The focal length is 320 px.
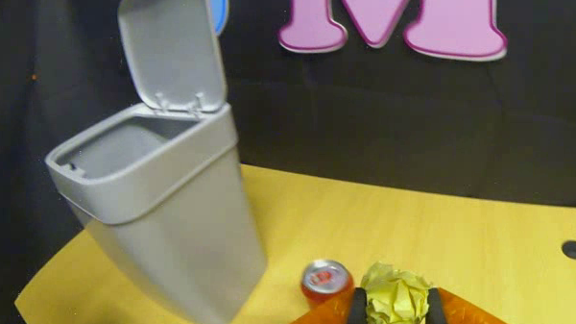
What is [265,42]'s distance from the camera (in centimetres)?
51.2

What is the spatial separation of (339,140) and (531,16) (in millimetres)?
430

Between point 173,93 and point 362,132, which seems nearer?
point 173,93

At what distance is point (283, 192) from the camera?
669 millimetres

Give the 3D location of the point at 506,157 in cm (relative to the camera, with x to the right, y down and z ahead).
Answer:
(39.3, -1.0, 45.6)

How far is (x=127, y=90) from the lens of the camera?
0.707m

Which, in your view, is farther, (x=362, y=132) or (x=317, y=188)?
(x=317, y=188)

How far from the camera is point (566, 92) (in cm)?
33.0

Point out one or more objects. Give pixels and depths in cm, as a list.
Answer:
- crumpled paper (396, 303): 11.7 cm
- grey plastic garbage bin (168, 211): 28.0 cm
- red pop can (325, 281): 32.4 cm
- pale wood-grain desktop (533, 269): 35.8 cm

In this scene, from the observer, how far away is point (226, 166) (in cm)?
35.0

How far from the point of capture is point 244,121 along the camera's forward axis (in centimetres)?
66.0

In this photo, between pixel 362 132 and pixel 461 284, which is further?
pixel 362 132

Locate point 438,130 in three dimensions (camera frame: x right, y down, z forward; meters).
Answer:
(0.260, -0.065, 0.488)

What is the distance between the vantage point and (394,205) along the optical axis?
0.579 meters

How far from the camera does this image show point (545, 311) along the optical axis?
11.05 inches

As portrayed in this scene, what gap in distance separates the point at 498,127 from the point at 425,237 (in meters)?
0.259

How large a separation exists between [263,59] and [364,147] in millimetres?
271

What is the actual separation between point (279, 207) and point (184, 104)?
319mm
